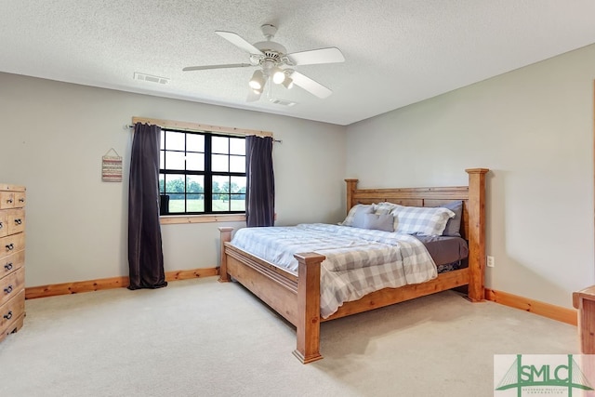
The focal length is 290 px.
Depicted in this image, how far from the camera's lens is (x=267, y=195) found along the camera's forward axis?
4445 millimetres

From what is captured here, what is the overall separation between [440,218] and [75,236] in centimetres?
423

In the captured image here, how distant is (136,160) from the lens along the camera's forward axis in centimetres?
364

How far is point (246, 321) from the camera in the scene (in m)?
2.65

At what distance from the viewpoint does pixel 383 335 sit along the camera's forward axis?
2393 mm

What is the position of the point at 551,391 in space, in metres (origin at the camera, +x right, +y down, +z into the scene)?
(1.48, 1.13, 1.71)

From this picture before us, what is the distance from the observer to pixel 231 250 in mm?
3686

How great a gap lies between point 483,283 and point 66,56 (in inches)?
190

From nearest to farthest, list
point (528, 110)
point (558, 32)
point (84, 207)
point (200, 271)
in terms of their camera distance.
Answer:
point (558, 32) < point (528, 110) < point (84, 207) < point (200, 271)

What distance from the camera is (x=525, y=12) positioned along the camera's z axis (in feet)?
6.80

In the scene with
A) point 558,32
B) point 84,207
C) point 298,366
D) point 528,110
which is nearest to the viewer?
point 298,366

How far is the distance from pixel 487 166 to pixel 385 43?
185cm

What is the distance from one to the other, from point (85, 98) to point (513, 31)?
440cm

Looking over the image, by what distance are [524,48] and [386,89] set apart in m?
1.37

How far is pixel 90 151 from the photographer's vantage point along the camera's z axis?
353 cm

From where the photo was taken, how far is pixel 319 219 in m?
5.14

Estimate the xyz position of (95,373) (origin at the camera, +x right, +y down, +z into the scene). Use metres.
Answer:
(-1.29, 1.12, 1.87)

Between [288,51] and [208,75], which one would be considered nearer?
[288,51]

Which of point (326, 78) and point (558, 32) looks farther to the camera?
point (326, 78)

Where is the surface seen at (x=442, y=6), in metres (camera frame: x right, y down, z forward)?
(1.00, -1.32, 2.03)

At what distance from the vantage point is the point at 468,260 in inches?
129

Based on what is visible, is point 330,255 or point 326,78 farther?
point 326,78

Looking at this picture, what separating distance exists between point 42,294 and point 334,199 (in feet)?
13.7
